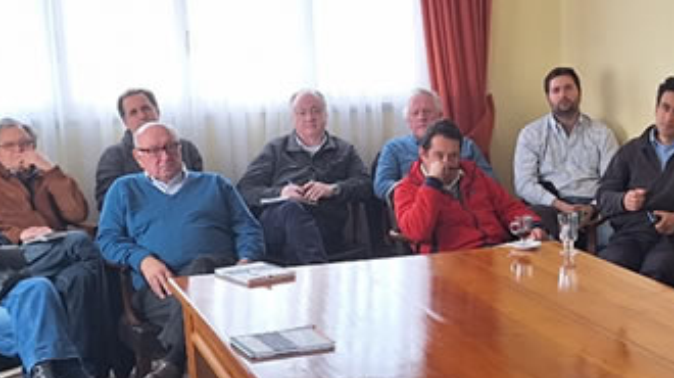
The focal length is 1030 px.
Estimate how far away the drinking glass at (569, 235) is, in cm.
317.0
